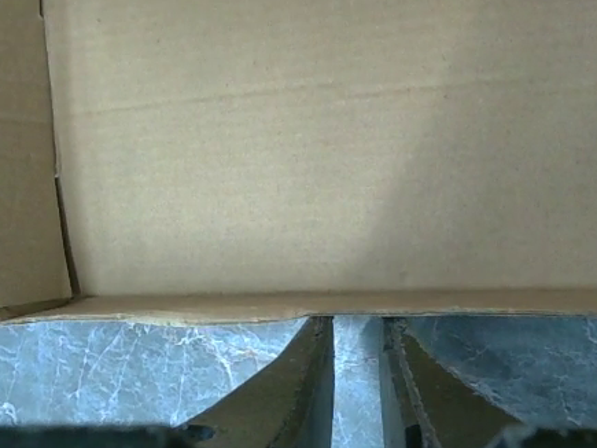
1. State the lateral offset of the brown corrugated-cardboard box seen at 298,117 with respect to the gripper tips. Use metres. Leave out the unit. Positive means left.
0.017
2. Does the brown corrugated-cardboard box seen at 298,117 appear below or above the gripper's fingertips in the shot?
above
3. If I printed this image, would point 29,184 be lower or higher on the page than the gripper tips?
higher
